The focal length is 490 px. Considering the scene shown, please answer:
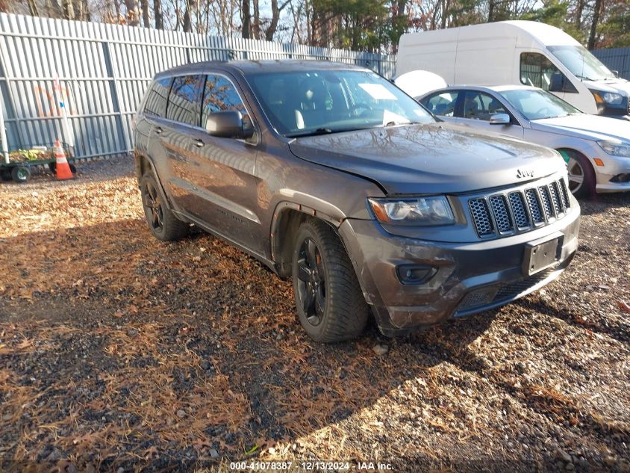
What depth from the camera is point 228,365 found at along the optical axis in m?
3.05

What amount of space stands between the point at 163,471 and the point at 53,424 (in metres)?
0.72

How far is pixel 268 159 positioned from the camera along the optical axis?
131 inches

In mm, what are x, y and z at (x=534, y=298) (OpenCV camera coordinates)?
(1685, 475, 3761)

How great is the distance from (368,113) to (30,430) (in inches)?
121

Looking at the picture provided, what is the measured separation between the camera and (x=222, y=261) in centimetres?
477

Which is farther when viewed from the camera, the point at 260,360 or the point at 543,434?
the point at 260,360

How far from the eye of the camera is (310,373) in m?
2.95

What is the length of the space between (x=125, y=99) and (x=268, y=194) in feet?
33.2

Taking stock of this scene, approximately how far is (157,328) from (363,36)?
22944mm

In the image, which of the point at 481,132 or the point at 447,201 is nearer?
the point at 447,201

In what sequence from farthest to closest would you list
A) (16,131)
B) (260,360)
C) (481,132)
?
(16,131), (481,132), (260,360)

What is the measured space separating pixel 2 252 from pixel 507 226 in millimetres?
5011

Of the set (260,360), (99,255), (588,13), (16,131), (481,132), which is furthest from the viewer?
(588,13)

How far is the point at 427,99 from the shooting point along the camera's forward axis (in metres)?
8.29

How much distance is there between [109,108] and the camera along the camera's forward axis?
11652 millimetres

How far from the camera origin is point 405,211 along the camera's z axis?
102 inches

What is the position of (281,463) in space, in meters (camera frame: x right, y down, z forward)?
(-0.15, 1.05, 2.27)

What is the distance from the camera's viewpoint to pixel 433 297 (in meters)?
2.60

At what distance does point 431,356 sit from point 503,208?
1.02 m

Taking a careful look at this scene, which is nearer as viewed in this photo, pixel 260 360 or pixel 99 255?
pixel 260 360

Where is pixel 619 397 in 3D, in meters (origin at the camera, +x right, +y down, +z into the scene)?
(1.63, 0.86, 2.63)

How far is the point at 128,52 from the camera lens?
11.8 metres
